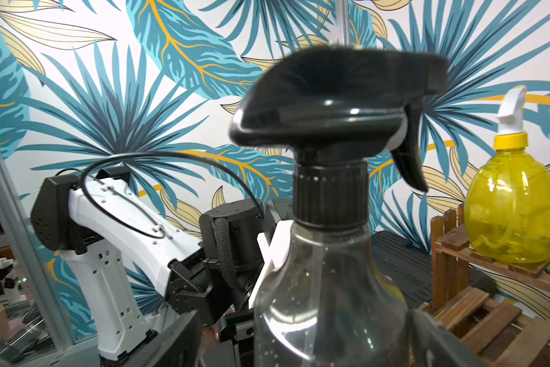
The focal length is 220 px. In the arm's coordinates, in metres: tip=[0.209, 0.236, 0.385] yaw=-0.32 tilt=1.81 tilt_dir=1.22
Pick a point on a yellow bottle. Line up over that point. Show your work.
Yellow bottle: at (514, 204)
Going straight down, the gripper lands at: (304, 324)
Gap right in the image ≈ 0.234 m
Gap up in the image ≈ 0.165 m
Image right, in the arm's axes = (cos(yaw), sin(yaw)) = (cos(-0.32), sin(-0.32)) = (0.949, -0.315)
Image up, in the arm's axes = (-sin(yaw), cos(yaw)) = (0.315, 0.949)
Move = gap right × image right + gap up × image up = 0.234 × (0.949, -0.315) + 0.165 × (0.315, 0.949) = (0.274, 0.083) m
Target = tip + move = (0.209, 0.236) + (0.274, 0.083) = (0.483, 0.319) m
Distance to move = √(0.274² + 0.083²) = 0.286 m
Already lined up (within 0.02 m)? 0.286 ≥ 0.02, so no
